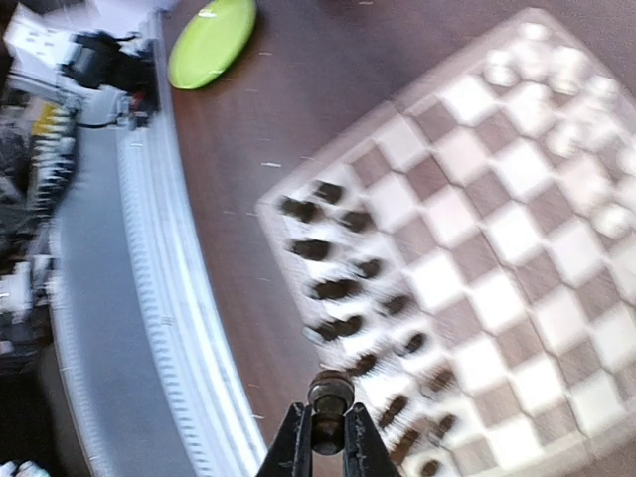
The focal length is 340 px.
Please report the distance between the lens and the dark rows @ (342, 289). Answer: 230 mm
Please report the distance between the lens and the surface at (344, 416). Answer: 86 mm
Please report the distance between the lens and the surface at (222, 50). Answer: 372 mm
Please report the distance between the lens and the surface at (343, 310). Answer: 234 mm
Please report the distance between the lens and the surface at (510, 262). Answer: 183 mm
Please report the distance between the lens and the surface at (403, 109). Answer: 227 mm
